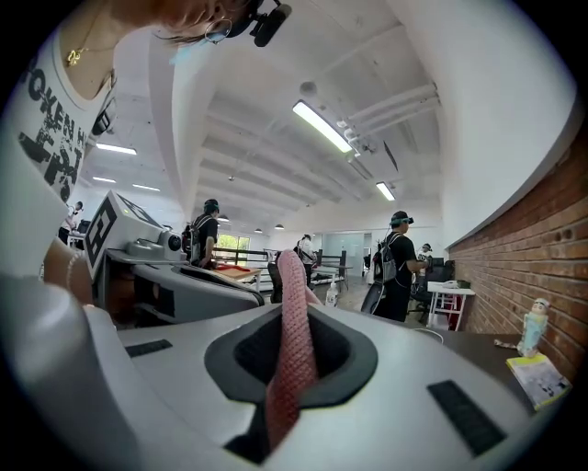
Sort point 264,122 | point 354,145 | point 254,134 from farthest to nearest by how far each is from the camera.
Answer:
point 254,134
point 264,122
point 354,145

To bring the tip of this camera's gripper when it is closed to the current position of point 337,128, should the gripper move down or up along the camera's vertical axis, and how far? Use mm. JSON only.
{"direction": "up", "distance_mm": 1682}

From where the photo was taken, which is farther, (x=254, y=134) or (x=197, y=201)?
(x=197, y=201)

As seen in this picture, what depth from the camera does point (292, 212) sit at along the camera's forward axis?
5.92 metres

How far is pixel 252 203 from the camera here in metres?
5.50

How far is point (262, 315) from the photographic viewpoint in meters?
0.08

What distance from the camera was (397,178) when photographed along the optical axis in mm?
3097

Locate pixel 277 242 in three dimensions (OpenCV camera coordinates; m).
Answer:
(-0.772, 0.406, 5.654)

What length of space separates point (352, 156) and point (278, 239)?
4.19m

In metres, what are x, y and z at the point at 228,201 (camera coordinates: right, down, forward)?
(-2.793, -1.261, 5.207)

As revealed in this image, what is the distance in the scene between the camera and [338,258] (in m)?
5.55

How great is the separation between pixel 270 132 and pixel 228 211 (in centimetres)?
380.8

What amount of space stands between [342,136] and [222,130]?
2552 millimetres

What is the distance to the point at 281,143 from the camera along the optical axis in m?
2.72

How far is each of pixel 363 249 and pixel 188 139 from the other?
6430 mm

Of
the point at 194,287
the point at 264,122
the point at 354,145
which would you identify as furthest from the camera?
the point at 264,122

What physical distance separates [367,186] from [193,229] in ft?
16.90

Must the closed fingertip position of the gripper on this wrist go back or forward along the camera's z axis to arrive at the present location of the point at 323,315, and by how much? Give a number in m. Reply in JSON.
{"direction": "back", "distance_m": 0.026}

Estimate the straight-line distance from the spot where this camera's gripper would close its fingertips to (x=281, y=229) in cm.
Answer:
559.9

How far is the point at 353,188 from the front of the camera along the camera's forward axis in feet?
15.01

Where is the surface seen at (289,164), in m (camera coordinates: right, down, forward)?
(-0.194, -2.025, 3.799)

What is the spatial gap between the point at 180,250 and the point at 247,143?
3.75 metres

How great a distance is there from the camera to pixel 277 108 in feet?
6.07

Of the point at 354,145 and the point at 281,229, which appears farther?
the point at 281,229

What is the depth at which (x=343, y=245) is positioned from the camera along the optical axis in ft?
18.47

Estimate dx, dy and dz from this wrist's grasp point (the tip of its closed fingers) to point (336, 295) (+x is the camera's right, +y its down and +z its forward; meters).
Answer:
(0.247, 0.323, 0.650)

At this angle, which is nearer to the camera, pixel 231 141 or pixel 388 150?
pixel 388 150
